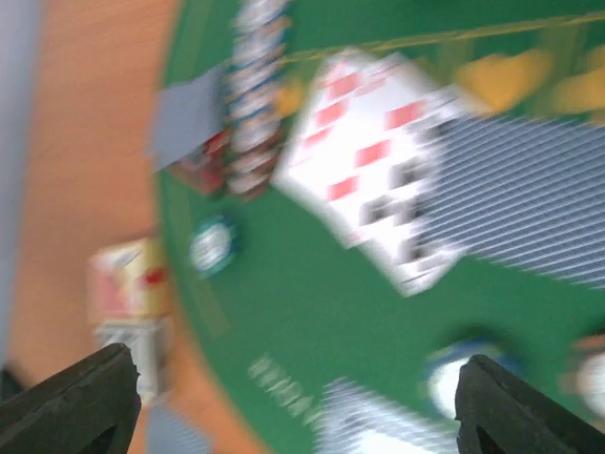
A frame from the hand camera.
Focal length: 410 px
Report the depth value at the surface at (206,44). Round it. 33 cm
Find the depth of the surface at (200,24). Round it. 33 cm
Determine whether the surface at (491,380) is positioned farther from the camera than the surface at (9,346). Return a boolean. False
